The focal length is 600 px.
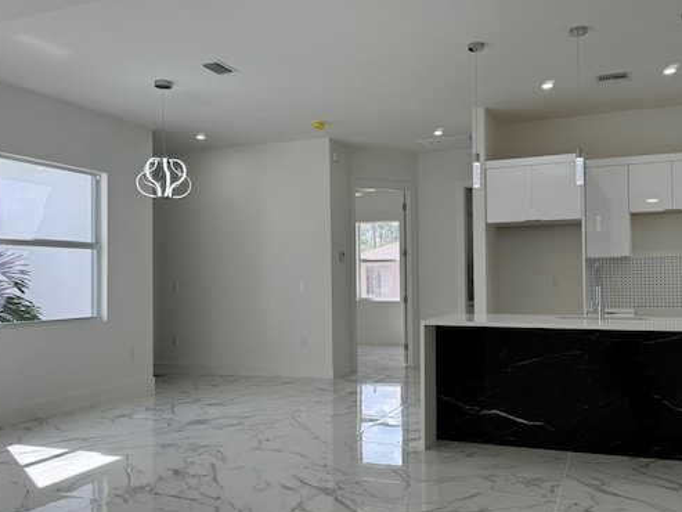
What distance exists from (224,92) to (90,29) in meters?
1.45

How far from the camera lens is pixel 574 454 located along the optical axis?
385 cm

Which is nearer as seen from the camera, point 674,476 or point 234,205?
point 674,476

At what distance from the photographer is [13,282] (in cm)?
526

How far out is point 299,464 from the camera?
381 centimetres

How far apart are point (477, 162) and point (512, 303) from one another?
2.77m

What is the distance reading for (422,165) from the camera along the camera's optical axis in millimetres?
7950

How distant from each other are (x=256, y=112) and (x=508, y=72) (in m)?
2.54

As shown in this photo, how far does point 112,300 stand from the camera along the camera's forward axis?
6222mm

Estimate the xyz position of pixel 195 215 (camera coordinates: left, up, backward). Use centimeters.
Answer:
(185, 52, -783)

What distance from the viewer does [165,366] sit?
26.0 feet

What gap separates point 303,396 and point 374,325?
4616mm

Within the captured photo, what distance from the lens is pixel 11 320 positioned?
17.2 ft

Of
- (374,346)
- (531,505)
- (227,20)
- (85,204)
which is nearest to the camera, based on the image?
(531,505)

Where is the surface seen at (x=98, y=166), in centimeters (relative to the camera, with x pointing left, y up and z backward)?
(238, 88, -610)

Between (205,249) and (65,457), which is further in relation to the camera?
(205,249)

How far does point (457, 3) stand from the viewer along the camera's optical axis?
11.7 feet

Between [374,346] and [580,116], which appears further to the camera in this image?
[374,346]

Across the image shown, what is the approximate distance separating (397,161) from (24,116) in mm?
4307

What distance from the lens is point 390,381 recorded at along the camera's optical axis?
691 centimetres

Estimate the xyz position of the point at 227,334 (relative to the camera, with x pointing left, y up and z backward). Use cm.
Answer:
(142, -98, -763)

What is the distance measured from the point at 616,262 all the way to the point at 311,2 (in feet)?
13.0

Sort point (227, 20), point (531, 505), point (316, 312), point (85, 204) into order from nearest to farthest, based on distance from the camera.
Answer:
point (531, 505) < point (227, 20) < point (85, 204) < point (316, 312)
